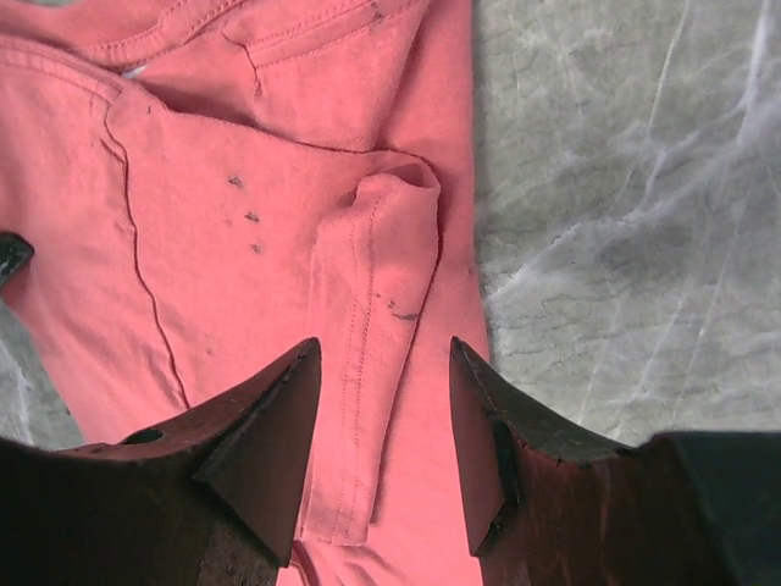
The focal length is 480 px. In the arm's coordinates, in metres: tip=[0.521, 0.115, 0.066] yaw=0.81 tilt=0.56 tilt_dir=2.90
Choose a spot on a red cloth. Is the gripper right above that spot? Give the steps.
Red cloth: at (248, 198)
Going straight down, the gripper lands at: (412, 309)
Offset right in the picture ≈ -0.065 m
Offset up in the picture ≈ 0.038 m
Picture right, in the arm's axes = (cos(yaw), sin(yaw)) = (cos(0.81), sin(0.81)) = (0.689, 0.724)
Picture up, in the arm's axes = (-sin(yaw), cos(yaw)) = (-0.724, 0.689)
Move = offset right · picture right + offset up · picture up = -0.065 · (0.689, 0.724) + 0.038 · (-0.724, 0.689) = (-0.072, -0.021) m
Target = tip + move = (0.521, 0.115) + (-0.072, -0.021) = (0.449, 0.094) m
Length of the move = √((-0.072)² + (-0.021)²) = 0.075 m
Lined up (within 0.02 m)? 0.075 ≥ 0.02, so no
